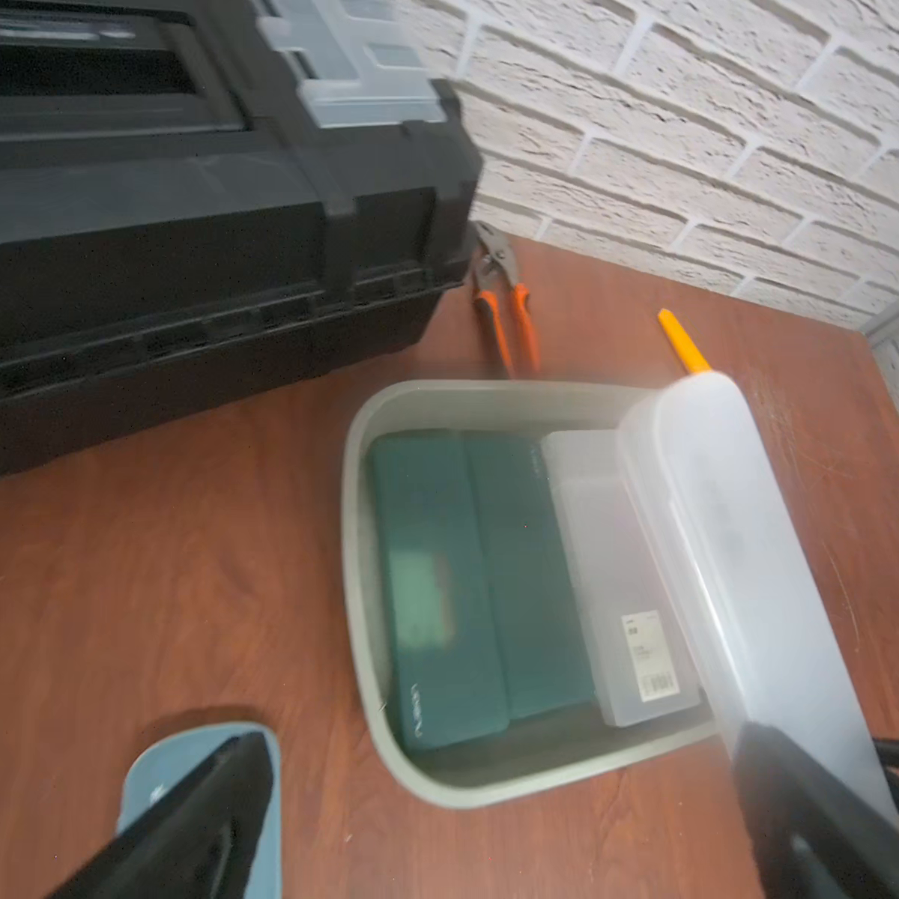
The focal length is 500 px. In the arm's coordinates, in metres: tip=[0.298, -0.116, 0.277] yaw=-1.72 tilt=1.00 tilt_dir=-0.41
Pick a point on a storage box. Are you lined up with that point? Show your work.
Storage box: pixel (353, 499)
Where the gripper would land if it went straight down: (348, 746)
Error right in the image ≈ -0.022 m
Error up in the image ≈ 0.127 m
Image right, in the arm's axes = (cos(yaw), sin(yaw)) = (cos(-1.72), sin(-1.72)) = (-0.149, -0.989)
Image up, in the arm's axes = (-sin(yaw), cos(yaw)) = (0.989, -0.149)
Move = error right × image right + error up × image up = -0.022 × (-0.149, -0.989) + 0.127 × (0.989, -0.149) = (0.129, 0.003) m
New position = tip + move = (0.298, -0.116) + (0.129, 0.003) = (0.427, -0.113) m
Length of the move = √(0.129² + 0.003²) = 0.129 m
Lined up (within 0.02 m)? 0.129 ≥ 0.02, so no
